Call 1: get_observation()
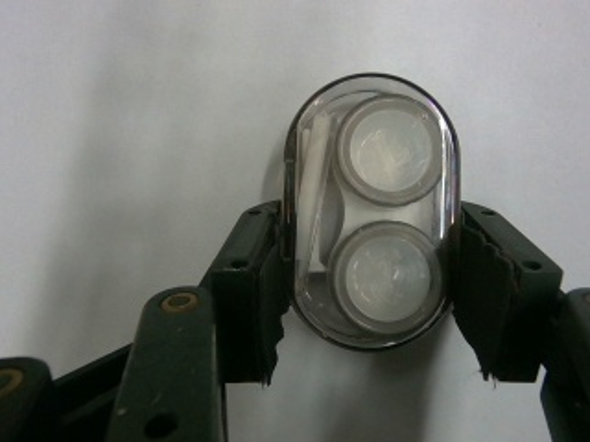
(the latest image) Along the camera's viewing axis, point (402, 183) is 3 inches out.
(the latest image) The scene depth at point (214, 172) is 4 inches.
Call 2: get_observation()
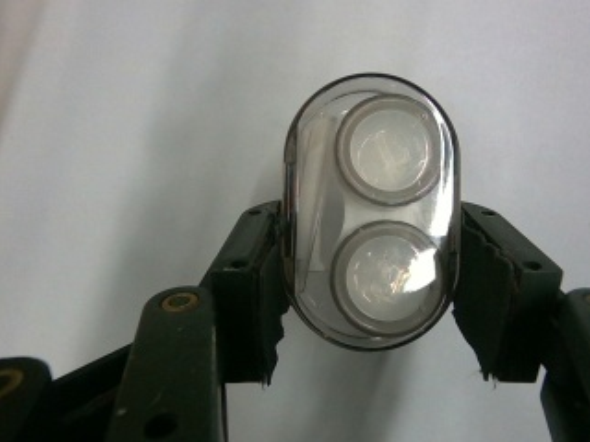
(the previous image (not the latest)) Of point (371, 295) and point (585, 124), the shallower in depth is point (371, 295).
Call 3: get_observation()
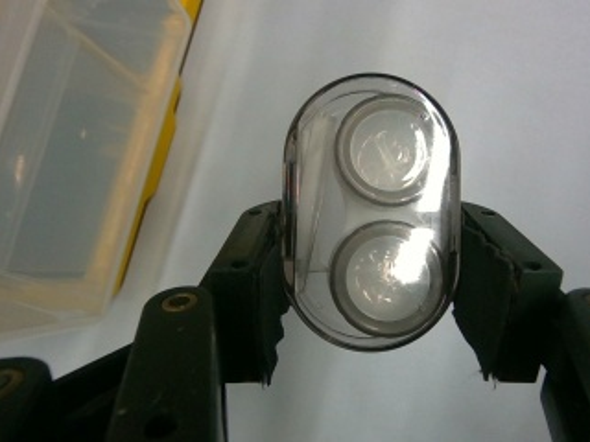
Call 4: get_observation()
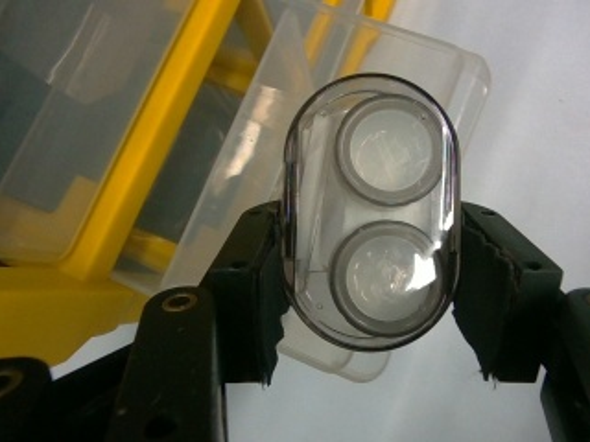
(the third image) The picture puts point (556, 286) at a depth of 3 inches.
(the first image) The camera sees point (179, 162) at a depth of 5 inches.
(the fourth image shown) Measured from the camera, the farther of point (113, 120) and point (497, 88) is point (497, 88).
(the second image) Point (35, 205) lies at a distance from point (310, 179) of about 5 inches.
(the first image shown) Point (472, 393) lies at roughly 4 inches from the camera.
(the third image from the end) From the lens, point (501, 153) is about 5 inches away.
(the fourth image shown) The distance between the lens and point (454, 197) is 4 inches.
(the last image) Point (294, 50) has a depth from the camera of 6 inches.
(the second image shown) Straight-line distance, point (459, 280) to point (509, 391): 3 inches.
